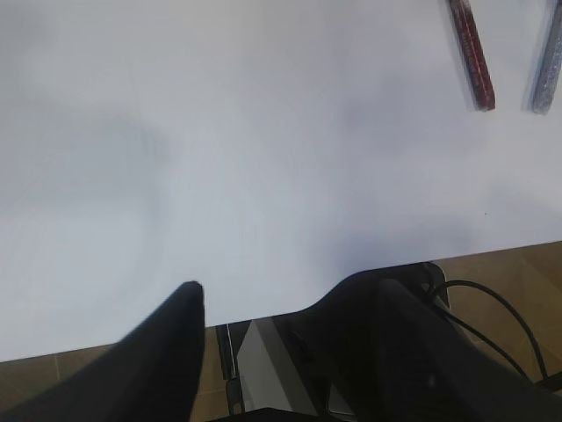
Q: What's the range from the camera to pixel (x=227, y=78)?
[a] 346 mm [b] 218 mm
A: a
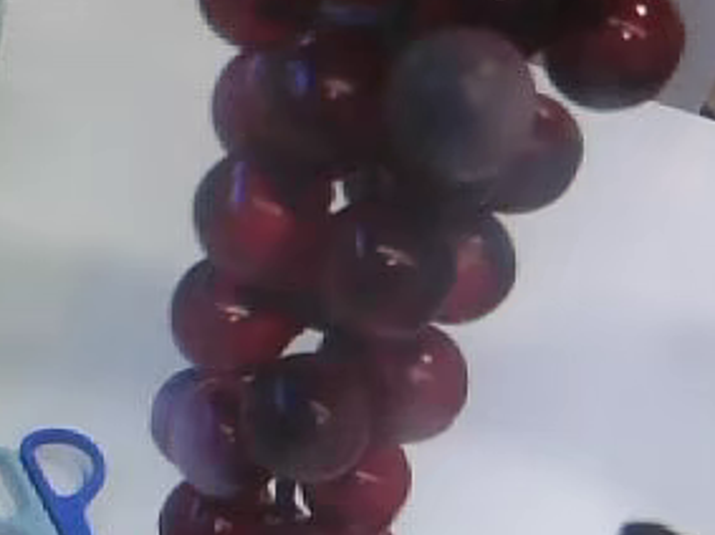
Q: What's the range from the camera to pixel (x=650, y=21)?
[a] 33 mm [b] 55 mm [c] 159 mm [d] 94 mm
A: c
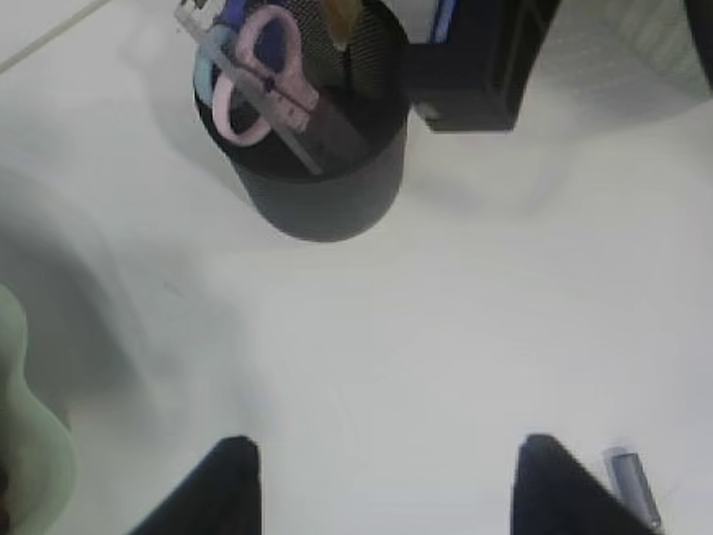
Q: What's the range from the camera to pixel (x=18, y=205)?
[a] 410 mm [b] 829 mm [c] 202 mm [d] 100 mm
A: a
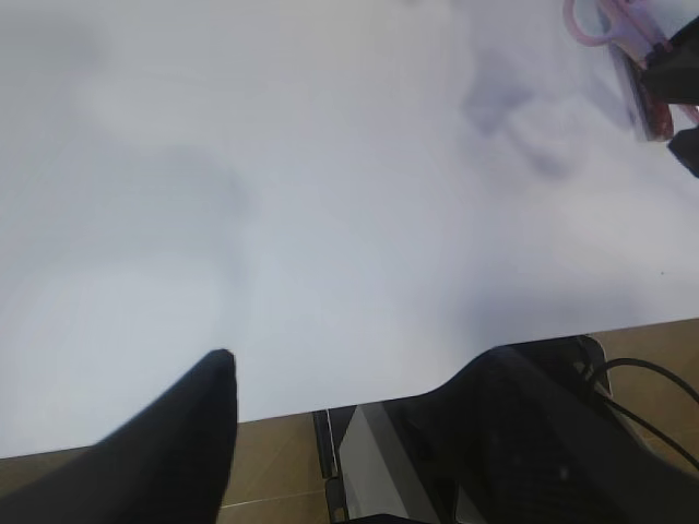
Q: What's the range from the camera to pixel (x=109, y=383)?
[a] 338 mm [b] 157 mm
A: a
